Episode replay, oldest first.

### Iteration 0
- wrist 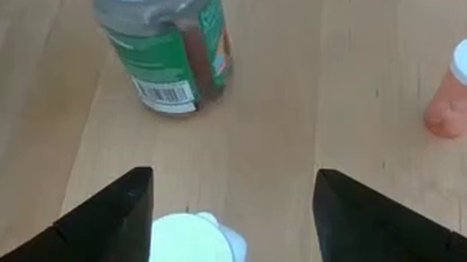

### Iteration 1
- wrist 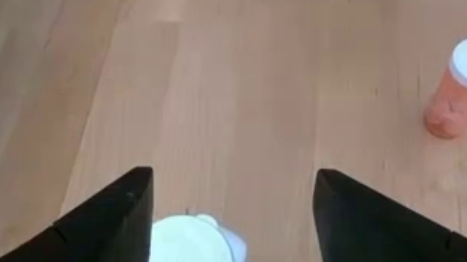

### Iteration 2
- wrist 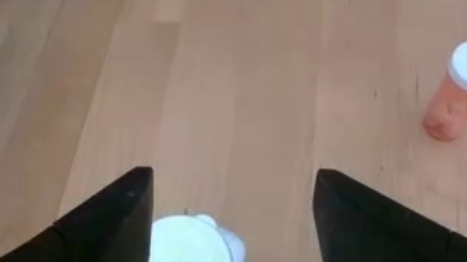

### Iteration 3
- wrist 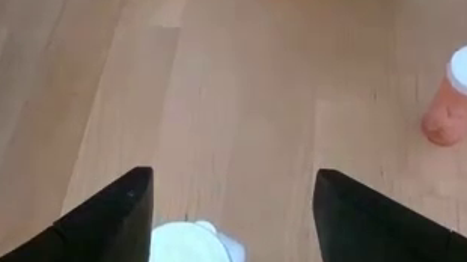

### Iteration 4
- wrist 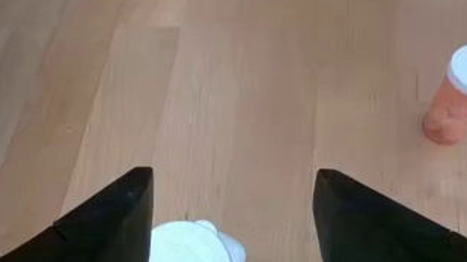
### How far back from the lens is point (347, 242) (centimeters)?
9.1 centimetres

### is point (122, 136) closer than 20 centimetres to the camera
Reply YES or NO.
NO

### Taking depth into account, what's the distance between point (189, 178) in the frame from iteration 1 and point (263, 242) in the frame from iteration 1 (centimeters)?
5.7 centimetres

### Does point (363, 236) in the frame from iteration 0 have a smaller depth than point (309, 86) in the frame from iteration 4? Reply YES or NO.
YES

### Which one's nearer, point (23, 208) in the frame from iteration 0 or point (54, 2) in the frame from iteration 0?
point (23, 208) in the frame from iteration 0

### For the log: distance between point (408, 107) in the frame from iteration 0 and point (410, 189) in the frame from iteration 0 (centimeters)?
5.3 centimetres

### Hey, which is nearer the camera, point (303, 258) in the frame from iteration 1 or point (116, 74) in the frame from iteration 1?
point (303, 258) in the frame from iteration 1

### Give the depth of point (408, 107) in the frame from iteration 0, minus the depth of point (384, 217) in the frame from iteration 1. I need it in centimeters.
22.1 centimetres

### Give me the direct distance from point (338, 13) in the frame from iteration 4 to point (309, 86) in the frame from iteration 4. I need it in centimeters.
6.7 centimetres

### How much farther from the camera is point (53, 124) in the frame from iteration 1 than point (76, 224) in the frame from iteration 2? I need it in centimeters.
24.0 centimetres

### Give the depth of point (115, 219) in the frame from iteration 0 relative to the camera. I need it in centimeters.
7.7 centimetres

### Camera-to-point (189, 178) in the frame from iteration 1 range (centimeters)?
29.0 centimetres

